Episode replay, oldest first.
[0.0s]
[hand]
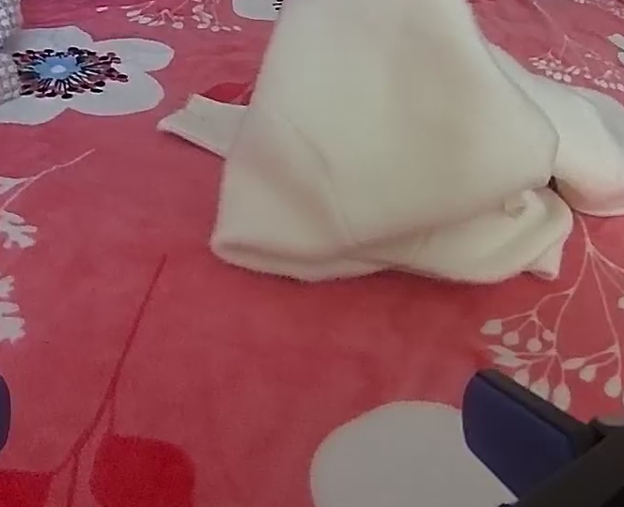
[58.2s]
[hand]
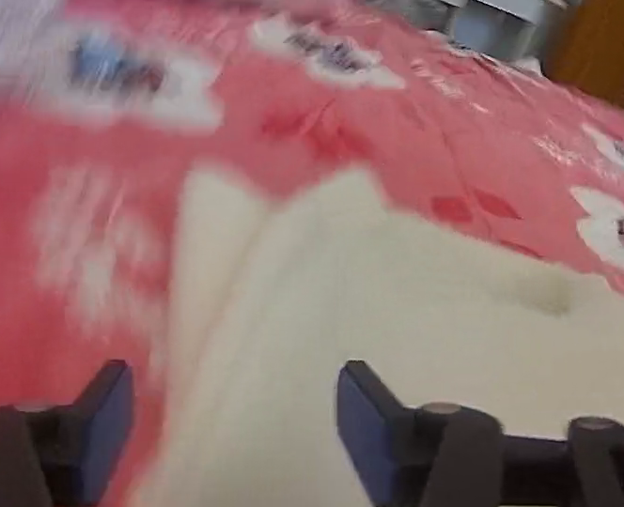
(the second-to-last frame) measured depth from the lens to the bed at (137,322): 37.7 cm
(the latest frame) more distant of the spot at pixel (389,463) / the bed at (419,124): the bed at (419,124)
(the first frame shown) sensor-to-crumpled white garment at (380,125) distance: 39.5 cm
